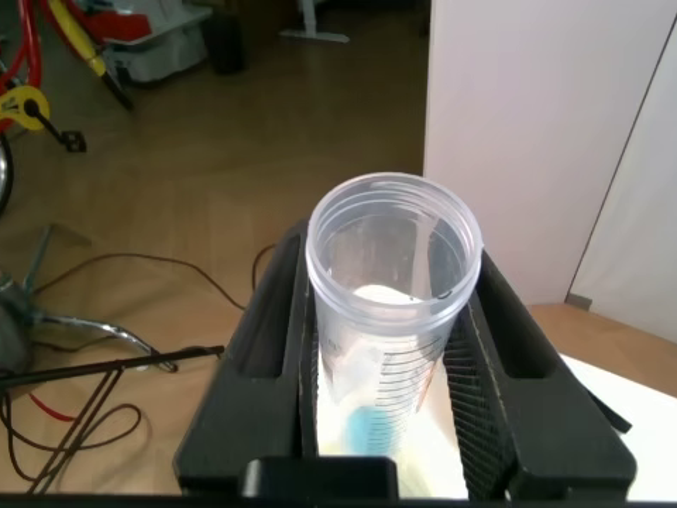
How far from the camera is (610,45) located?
754 mm

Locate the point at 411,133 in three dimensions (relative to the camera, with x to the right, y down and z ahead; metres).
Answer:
(0.313, -0.521, 1.974)

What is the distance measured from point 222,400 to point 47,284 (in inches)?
68.83

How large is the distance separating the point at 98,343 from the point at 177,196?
2.317 feet

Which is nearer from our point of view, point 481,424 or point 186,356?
point 481,424

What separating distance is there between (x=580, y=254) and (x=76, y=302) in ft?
4.823

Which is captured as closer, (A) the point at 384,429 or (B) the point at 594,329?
(A) the point at 384,429

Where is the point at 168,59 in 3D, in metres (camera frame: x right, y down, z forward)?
(-0.938, -1.071, 2.486)

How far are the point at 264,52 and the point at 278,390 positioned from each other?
2.974 m

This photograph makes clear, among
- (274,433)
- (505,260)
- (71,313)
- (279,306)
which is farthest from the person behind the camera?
(71,313)

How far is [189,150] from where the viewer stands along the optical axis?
2.037 metres

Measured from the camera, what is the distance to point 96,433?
1.102 metres

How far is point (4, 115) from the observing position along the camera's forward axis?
5.865 feet

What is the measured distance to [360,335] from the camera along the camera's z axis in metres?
0.095

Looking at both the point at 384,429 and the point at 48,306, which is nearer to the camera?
the point at 384,429

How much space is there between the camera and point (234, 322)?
1.327 meters

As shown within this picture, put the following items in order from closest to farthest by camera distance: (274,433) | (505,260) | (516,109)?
(274,433), (516,109), (505,260)

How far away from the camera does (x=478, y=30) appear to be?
2.422 ft

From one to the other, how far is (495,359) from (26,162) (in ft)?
8.437

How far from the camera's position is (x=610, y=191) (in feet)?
3.111

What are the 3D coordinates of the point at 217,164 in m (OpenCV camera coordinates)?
(-0.515, -0.383, 1.939)

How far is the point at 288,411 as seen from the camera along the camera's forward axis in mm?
73

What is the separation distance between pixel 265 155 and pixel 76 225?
79.5cm
